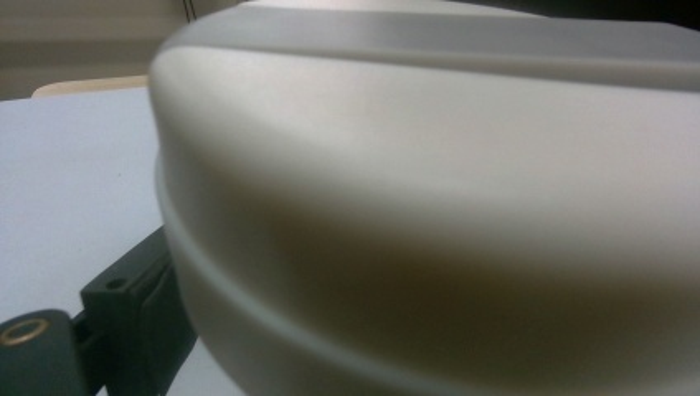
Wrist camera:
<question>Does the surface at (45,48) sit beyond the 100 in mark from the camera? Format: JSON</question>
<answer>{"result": false}</answer>
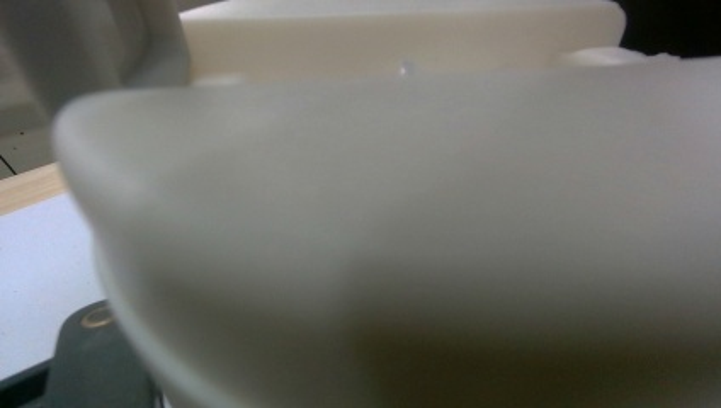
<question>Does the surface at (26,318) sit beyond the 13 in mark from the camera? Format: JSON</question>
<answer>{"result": false}</answer>
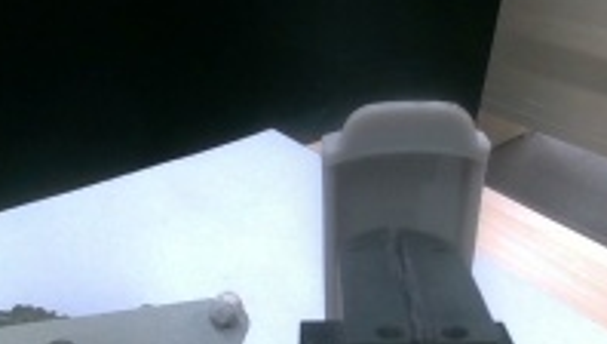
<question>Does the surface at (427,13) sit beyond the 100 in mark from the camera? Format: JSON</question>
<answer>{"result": false}</answer>
